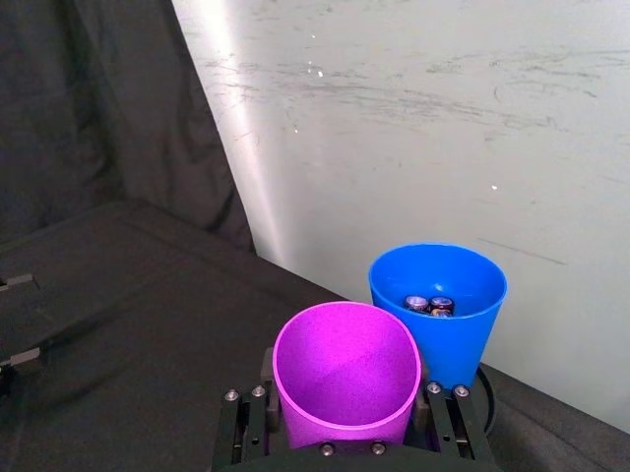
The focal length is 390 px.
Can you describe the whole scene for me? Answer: A black gripper holds an empty purple cup, with a blue cup containing a few small shiny items just behind it. They are over a surface covered in black cloth, next to a scuffed pale grey panel. More dark fabric hangs at the left.
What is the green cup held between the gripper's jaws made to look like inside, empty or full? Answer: The held cup is purple, not green, and it looks empty.
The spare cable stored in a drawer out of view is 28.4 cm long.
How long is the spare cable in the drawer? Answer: 28.4 cm
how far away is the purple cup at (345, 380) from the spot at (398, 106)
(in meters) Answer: 0.508 metres.
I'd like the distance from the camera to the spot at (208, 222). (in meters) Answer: 0.869 metres.
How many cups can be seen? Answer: There are two cups.
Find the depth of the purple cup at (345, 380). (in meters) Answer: 0.172 metres.
